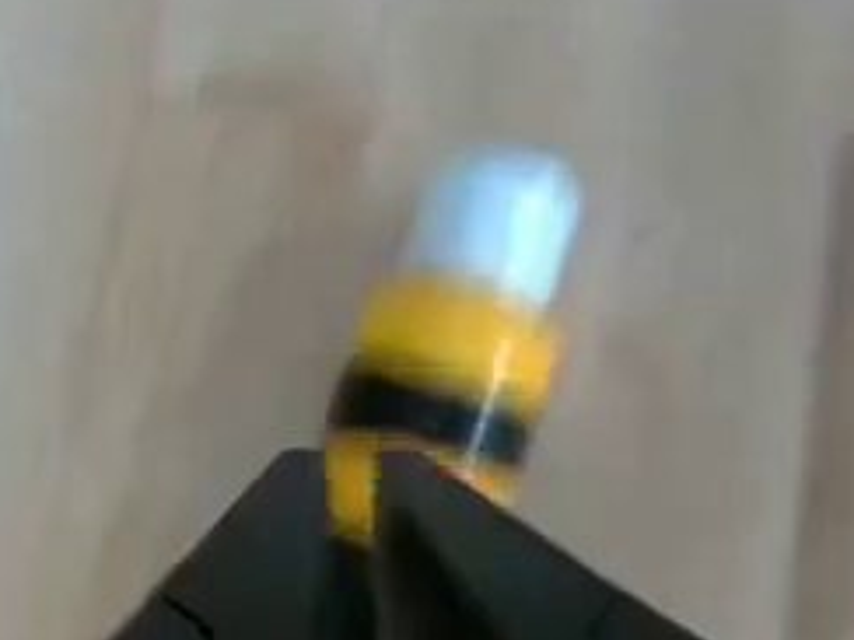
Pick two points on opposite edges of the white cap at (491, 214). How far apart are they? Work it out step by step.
Actual size ≈ 2.5 cm
Edges: (427, 195), (571, 239)
Apparent size = √((571 − 427)² + (239 − 195)²) = 151 px
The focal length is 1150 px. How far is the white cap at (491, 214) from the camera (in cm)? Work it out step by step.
Distance = focal length × actual size / apparent size = 1150 × 2.5 / 151 = 19.0 cm
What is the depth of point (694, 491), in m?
0.205
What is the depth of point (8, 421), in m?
0.215
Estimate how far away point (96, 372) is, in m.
0.215
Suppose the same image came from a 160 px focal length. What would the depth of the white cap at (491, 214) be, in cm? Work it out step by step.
Distance = focal length × actual size / apparent size = 160 × 2.5 / 151 = 2.6 cm
